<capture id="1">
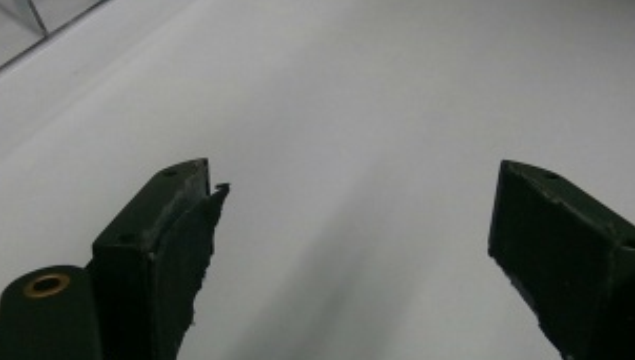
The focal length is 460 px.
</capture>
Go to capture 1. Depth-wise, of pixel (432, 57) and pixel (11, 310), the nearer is pixel (11, 310).
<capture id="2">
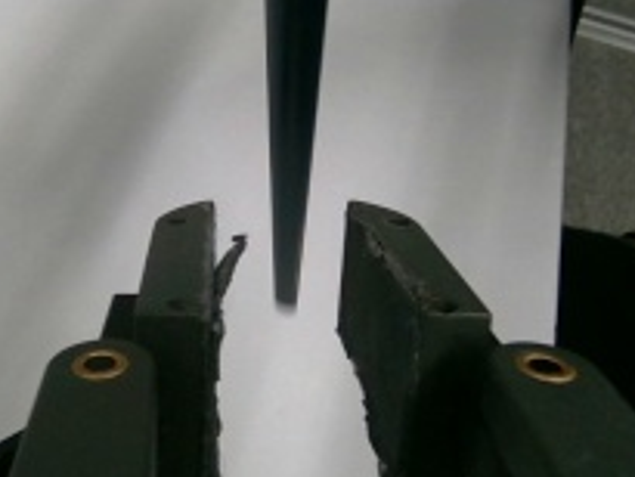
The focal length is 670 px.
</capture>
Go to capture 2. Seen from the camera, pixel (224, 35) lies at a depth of 25.6 cm.
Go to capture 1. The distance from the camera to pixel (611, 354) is 7.4 cm.
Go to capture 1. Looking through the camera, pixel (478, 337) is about 17.3 cm away.
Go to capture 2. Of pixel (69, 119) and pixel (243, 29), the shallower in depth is pixel (69, 119).
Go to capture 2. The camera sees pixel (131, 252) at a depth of 20.2 cm.
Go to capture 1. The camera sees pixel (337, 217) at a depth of 19.0 cm.
